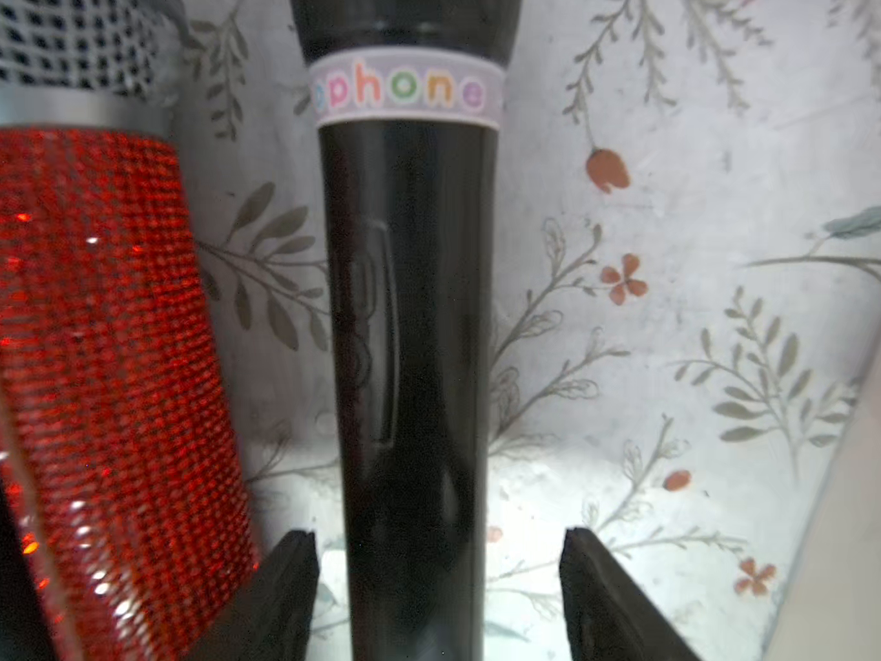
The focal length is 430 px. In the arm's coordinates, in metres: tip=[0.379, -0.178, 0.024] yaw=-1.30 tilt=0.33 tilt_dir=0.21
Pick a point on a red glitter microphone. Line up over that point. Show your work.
Red glitter microphone: at (79, 392)
Going straight down, the gripper lands at: (449, 551)
Offset right in the image ≈ -0.064 m
Offset up in the image ≈ 0.039 m
Image right, in the arm's axes = (cos(yaw), sin(yaw)) = (cos(-1.30), sin(-1.30)) = (0.267, -0.964)
Image up, in the arm's axes = (-sin(yaw), cos(yaw)) = (0.964, 0.267)
Move = offset right × image right + offset up × image up = -0.064 × (0.267, -0.964) + 0.039 × (0.964, 0.267) = (0.021, 0.072) m
Goal = tip + move = (0.379, -0.178) + (0.021, 0.072) = (0.400, -0.106) m
Distance to move = √(0.021² + 0.072²) = 0.075 m
Lined up before the move (within 0.02 m)? 0.075 ≥ 0.02, so no
